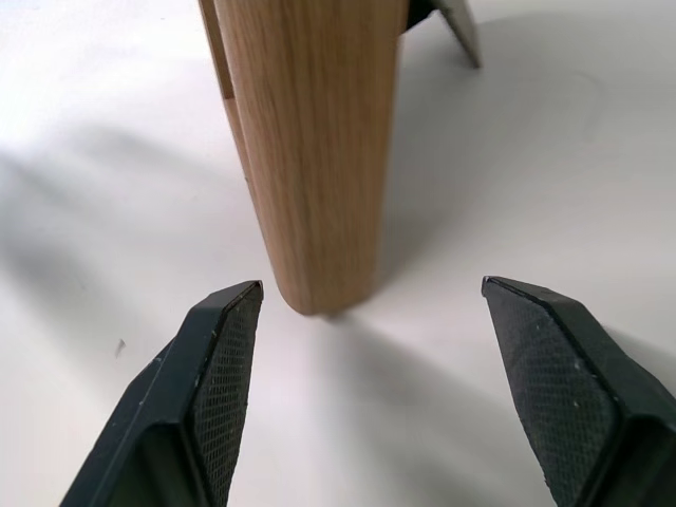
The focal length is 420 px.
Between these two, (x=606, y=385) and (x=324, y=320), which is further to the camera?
(x=324, y=320)

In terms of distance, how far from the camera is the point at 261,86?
3.17 inches

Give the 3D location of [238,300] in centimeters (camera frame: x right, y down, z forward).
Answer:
(-1.9, 0.9, 8.1)

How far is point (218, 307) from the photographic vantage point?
7.7cm

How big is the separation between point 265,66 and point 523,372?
7.8cm

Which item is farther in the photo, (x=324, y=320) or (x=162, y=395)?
(x=324, y=320)

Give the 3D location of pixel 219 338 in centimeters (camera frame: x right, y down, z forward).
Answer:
(-1.9, 1.4, 6.9)

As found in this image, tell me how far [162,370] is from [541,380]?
65 mm

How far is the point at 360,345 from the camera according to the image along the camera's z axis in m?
0.123

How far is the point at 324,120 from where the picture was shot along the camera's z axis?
0.276 ft

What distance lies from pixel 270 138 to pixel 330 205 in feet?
0.068

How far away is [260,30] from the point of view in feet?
0.239

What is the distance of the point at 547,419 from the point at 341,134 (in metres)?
0.067

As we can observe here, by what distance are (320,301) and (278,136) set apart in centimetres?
4.7

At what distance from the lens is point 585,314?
7.2 cm

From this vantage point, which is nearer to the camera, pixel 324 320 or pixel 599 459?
pixel 599 459

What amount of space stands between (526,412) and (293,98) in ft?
0.250

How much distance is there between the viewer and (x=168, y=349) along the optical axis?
6.9 centimetres

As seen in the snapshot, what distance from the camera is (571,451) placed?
0.216ft

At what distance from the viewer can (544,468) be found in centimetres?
7.4

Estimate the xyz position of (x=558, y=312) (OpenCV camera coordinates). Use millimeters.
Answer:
(40, 10, 73)
